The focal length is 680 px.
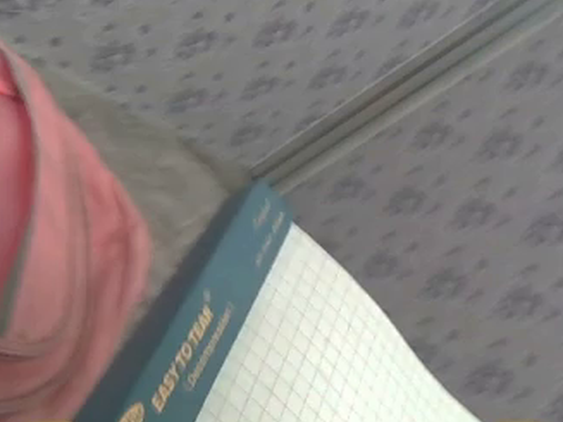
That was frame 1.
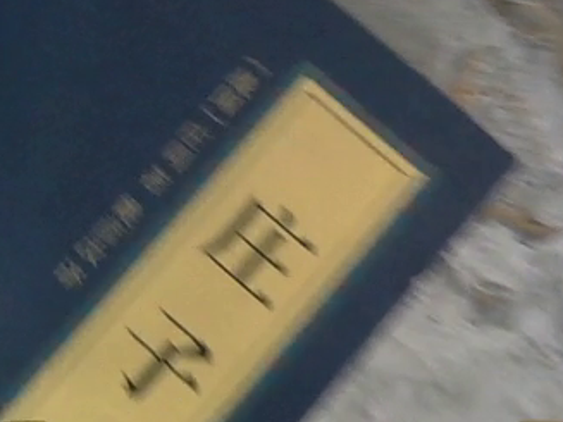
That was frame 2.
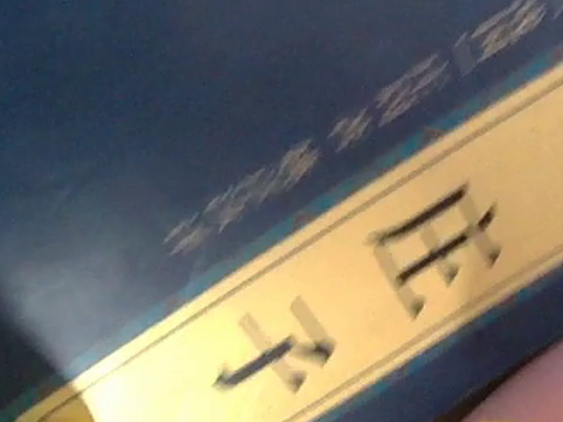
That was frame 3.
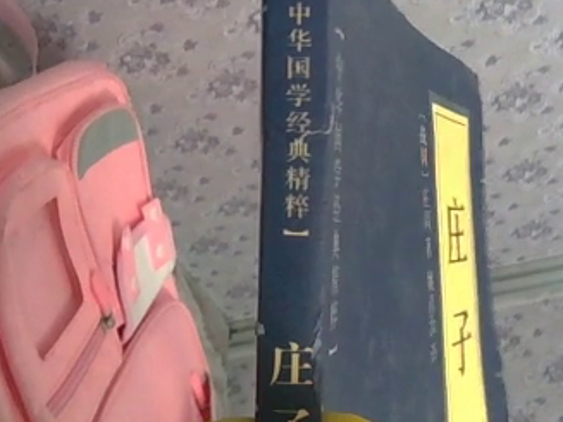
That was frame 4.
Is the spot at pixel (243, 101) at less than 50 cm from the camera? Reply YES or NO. NO.
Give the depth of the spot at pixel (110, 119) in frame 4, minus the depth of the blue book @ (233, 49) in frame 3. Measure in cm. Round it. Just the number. 42
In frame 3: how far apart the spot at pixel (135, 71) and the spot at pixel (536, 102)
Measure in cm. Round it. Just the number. 6
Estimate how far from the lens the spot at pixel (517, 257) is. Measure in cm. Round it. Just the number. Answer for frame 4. 89
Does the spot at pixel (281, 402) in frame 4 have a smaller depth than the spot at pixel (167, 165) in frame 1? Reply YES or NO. YES.
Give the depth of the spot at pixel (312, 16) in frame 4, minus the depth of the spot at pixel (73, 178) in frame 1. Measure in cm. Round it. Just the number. -35
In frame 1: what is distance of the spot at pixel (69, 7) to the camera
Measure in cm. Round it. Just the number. 62
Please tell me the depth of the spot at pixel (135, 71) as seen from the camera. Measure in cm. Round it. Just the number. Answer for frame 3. 8
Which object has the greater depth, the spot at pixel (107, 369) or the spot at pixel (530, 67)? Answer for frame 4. spot at pixel (530, 67)
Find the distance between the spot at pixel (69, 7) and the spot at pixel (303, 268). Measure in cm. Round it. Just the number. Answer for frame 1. 53
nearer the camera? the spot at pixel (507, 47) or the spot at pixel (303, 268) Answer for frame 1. spot at pixel (303, 268)
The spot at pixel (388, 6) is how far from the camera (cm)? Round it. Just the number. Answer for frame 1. 75
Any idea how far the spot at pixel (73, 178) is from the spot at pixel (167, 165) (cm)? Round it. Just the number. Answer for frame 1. 30
